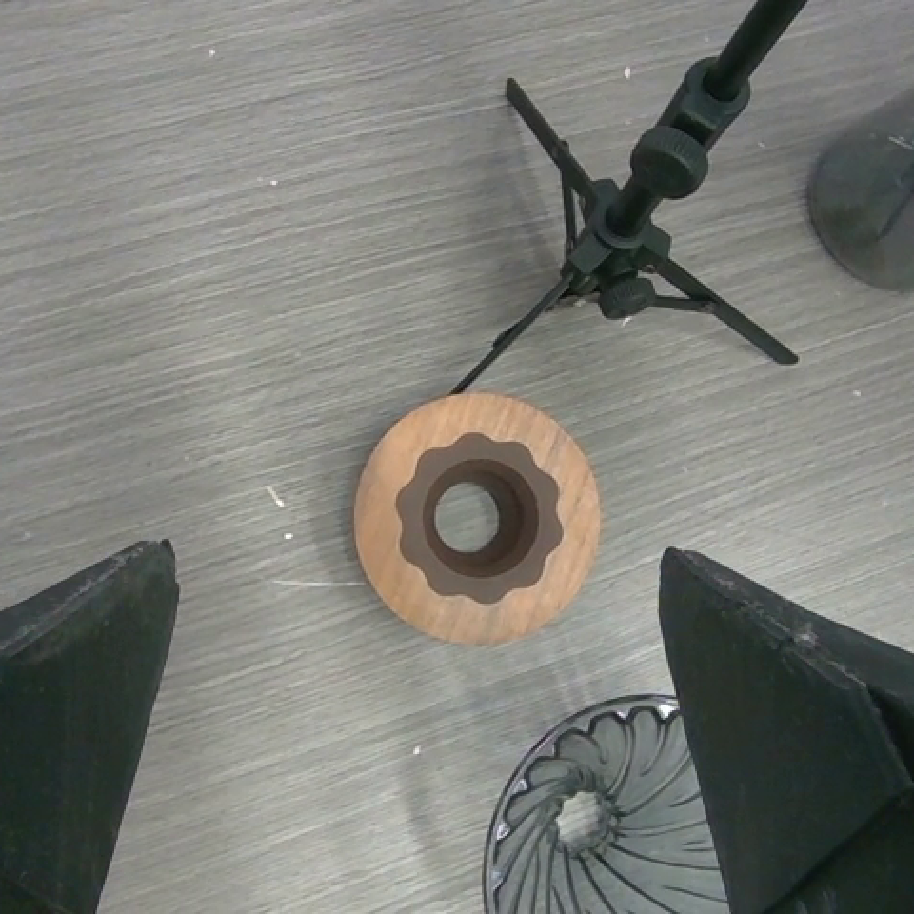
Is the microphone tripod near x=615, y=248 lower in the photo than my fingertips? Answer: No.
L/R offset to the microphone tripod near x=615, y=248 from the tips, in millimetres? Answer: Looks like 73 mm to the right.
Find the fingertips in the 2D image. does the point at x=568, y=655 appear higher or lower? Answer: In the 2D image, the point at x=568, y=655 appears lower than the fingertips.
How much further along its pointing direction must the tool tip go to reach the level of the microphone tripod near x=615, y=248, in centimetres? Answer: Around 18 cm forward.
